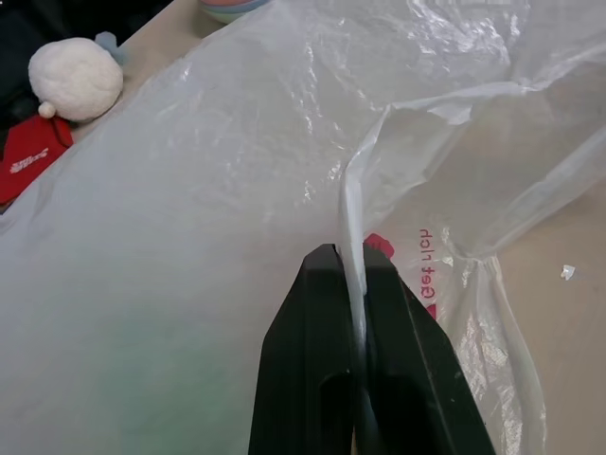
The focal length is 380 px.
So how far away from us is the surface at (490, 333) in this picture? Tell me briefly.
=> 0.167 m, roughly.
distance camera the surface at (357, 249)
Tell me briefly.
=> Somewhere near 0.073 m.
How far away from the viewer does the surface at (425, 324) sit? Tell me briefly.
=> 0.064 m from the camera.
